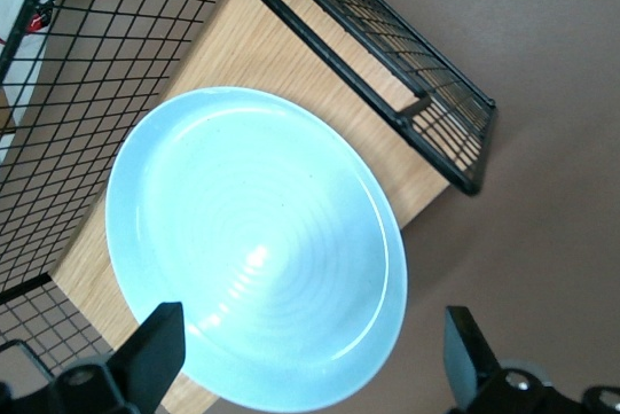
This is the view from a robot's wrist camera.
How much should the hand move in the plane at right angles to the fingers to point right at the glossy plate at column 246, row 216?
Left 1.8 inches; up 0.6 inches
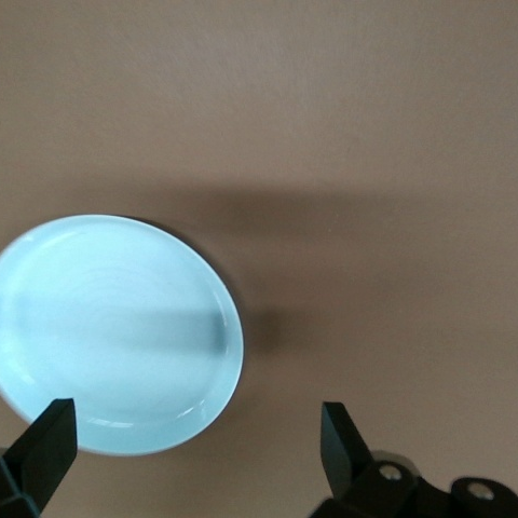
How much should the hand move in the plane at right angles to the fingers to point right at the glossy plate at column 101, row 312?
Left 3.1 inches; up 0.3 inches
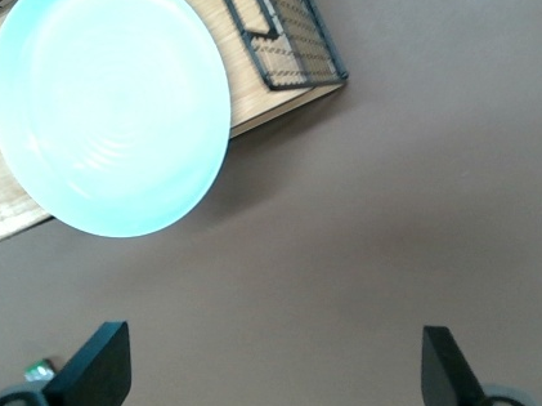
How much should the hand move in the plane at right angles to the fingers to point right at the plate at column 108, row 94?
Left 5.2 inches; up 3.2 inches
